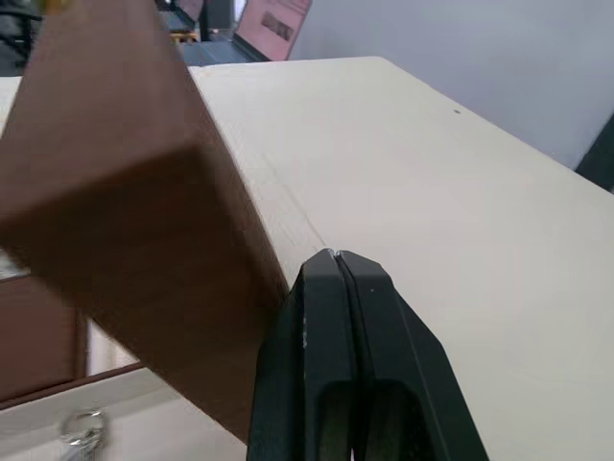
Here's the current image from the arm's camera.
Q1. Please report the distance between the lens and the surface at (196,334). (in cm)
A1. 7.5

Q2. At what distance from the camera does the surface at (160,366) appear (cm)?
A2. 7.8

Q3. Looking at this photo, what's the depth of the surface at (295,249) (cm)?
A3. 32.3

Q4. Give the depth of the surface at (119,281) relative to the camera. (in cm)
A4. 6.2

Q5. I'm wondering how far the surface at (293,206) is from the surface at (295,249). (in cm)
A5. 5.7

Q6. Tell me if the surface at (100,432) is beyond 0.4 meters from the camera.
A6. No

